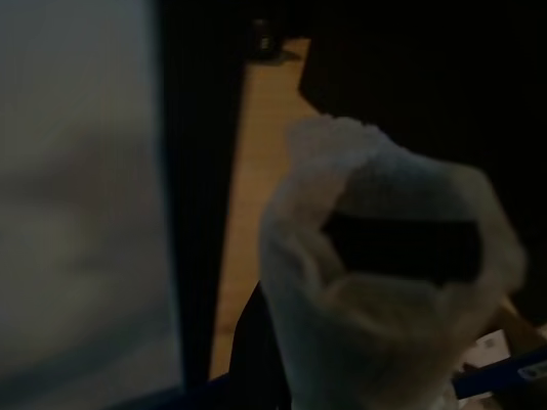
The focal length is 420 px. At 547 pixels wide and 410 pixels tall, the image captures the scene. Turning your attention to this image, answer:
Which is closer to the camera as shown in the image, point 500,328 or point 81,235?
point 81,235

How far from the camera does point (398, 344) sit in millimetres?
79

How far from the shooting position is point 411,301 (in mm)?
81

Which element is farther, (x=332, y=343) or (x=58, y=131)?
(x=58, y=131)

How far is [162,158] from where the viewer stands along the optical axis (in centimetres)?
20.2

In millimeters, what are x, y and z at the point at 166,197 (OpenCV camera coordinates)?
(-55, -4, 224)

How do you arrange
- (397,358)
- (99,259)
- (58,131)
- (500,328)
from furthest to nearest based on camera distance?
(500,328)
(99,259)
(58,131)
(397,358)

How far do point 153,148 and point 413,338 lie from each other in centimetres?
15.1

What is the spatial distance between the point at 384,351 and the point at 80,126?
0.502 feet

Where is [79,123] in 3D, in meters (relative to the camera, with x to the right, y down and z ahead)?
(-0.079, -0.034, 0.177)

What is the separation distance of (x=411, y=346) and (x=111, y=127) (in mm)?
151

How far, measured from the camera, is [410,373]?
82 mm

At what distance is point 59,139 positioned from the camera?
0.181 meters

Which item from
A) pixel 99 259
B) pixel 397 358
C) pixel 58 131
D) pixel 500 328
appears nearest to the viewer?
pixel 397 358

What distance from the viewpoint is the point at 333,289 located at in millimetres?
83

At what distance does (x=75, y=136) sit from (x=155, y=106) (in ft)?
0.123

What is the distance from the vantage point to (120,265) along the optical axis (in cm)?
26.0

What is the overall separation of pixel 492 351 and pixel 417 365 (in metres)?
0.782

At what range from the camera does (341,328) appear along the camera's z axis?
0.268ft

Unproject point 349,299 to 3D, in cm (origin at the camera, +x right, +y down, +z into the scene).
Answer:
(1.5, 1.8, 8.2)

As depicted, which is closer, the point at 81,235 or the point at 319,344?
the point at 319,344

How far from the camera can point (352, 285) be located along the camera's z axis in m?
0.083
